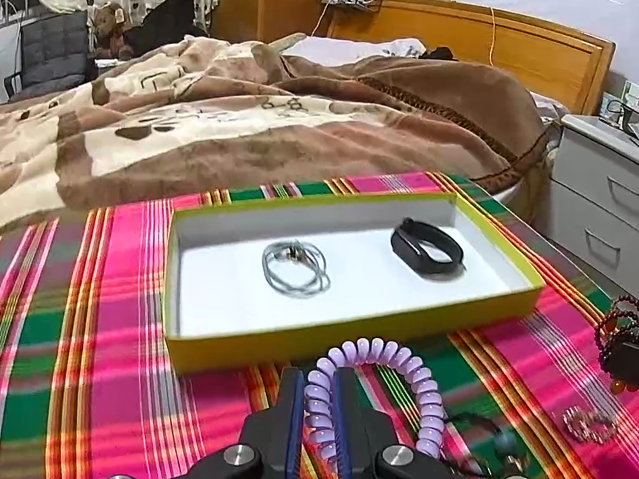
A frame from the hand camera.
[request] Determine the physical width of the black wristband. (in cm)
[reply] 6.6 cm
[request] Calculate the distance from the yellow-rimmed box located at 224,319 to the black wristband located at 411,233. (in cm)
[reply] 18.7 cm
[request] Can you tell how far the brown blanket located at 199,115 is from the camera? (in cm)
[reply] 79.5 cm
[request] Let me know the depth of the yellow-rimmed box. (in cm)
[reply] 26.6 cm
